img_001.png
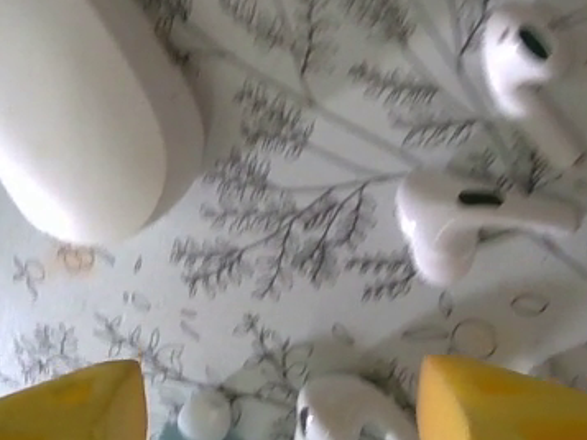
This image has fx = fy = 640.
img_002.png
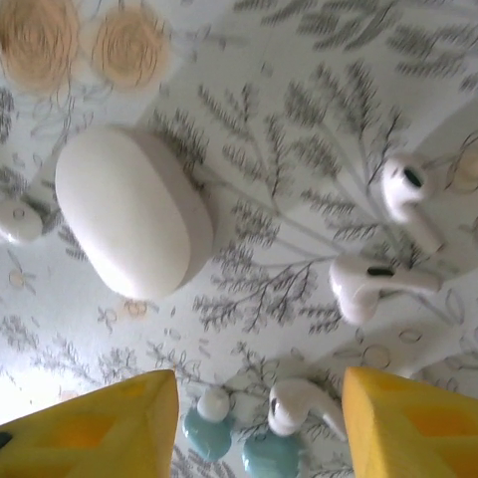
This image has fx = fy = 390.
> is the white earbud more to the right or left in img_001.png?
right
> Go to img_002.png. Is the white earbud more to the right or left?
right
